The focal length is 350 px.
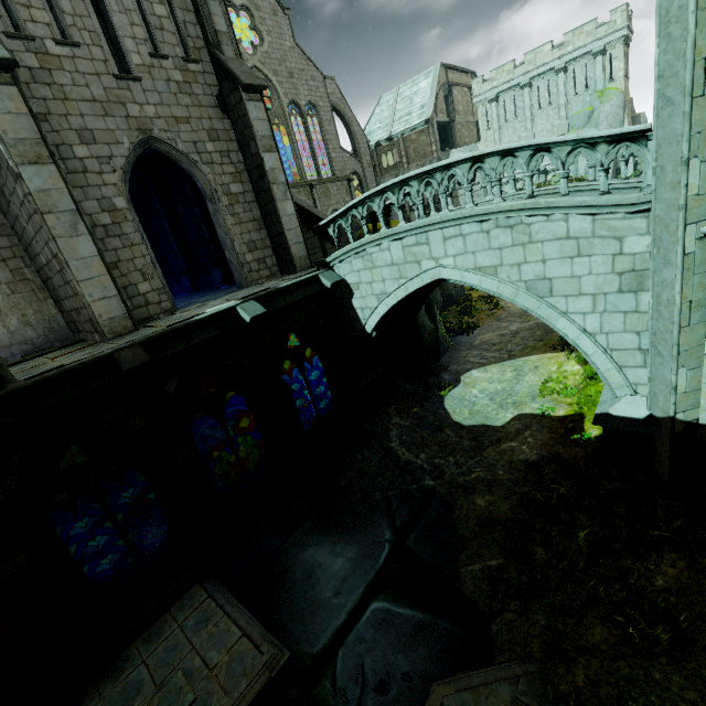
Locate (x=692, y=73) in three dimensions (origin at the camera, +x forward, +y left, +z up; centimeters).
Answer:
(508, -488, 403)

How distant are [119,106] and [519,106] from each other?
42067 millimetres

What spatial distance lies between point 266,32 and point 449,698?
42.3 m

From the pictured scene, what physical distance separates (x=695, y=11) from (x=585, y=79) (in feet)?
132

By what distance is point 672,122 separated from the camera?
5516mm

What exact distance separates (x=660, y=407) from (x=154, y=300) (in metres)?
13.1

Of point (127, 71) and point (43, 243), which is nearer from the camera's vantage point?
point (43, 243)

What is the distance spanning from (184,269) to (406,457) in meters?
14.5

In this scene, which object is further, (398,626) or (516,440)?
(516,440)

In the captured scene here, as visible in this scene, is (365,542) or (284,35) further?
(284,35)

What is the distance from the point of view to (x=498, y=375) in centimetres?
1444

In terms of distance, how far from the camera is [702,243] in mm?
5969

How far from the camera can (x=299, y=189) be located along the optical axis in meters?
33.3

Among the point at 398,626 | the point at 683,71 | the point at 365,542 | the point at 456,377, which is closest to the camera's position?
the point at 683,71

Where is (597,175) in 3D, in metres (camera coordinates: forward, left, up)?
(34.19, -23.66, 17.15)

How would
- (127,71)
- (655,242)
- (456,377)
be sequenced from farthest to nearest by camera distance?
(456,377) > (127,71) > (655,242)

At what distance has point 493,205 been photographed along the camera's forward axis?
8000 millimetres

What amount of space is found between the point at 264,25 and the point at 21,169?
108ft

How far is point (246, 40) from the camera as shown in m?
33.9

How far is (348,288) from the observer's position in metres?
12.2

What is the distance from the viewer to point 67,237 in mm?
8328

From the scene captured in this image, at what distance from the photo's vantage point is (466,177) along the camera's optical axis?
27.7ft

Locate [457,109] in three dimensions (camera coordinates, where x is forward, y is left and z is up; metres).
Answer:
(45.81, -13.53, 31.57)
